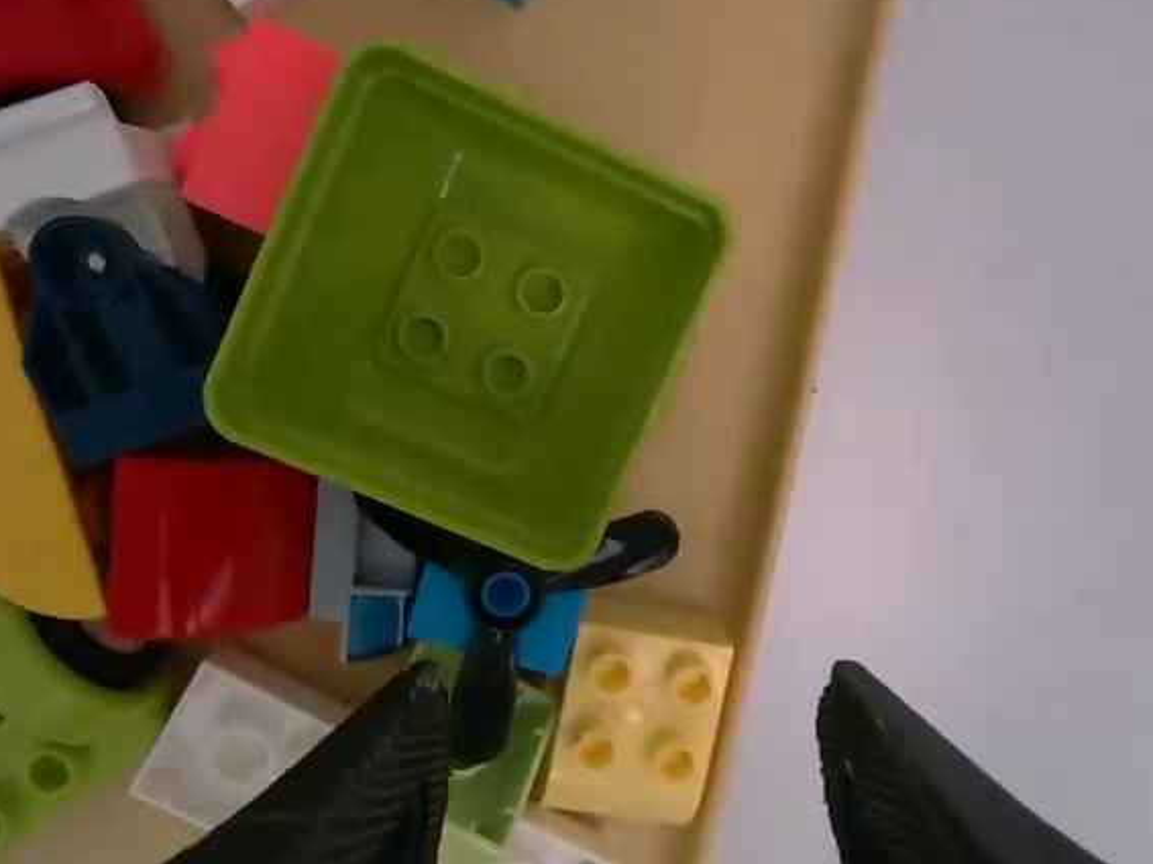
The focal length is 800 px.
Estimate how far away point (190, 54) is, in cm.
15.7
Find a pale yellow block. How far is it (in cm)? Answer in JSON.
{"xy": [642, 708], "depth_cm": 16.1}
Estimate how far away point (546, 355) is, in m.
0.145
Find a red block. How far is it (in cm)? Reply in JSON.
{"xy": [210, 547], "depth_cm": 14.1}
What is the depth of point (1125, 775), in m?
0.198
